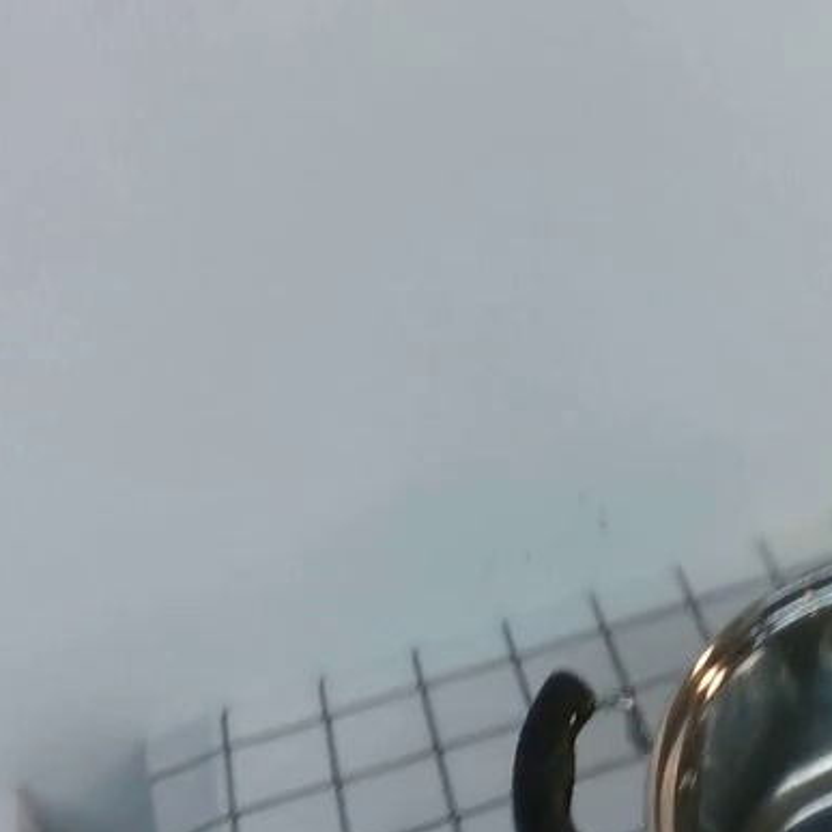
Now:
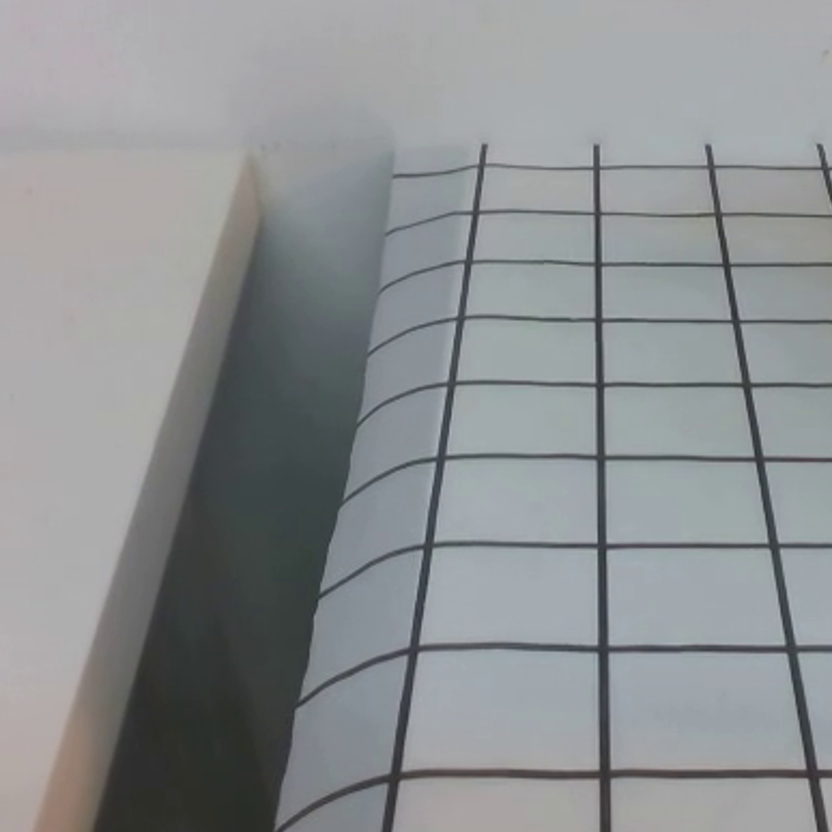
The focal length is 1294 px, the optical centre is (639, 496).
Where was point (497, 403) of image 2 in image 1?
out of view
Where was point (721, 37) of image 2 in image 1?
[400, 597]
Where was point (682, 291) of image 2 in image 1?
out of view
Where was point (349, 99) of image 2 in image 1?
[94, 730]
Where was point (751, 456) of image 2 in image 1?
out of view
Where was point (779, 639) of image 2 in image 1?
out of view
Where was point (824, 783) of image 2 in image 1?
out of view
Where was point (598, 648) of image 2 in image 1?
out of view
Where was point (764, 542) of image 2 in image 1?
out of view
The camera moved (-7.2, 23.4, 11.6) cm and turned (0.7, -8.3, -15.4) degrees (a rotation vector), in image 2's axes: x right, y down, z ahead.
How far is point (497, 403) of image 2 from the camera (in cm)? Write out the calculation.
In image 1: out of view, so can't triangulate
Estimated depth ~ 43.4 cm
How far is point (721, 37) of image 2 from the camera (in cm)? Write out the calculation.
In image 1: (400, 597)
Lens distortion: small
With the camera's turn undone = (400, 597) rotated by (-0.7, 8.3, 15.4) degrees = (568, 570)
Parallax in y = 570 - 37 = 533 px
Pixels from centre = 570 - 496 = 74 px
Depth = (focal length * move down - pixels from centre * move ahead) / parallax = (1294 * 23.4 - 74 * 11.6) / 533 = (30279.6 - 858.4) / 533 = 29421.2 / 533 = 55.2 cm
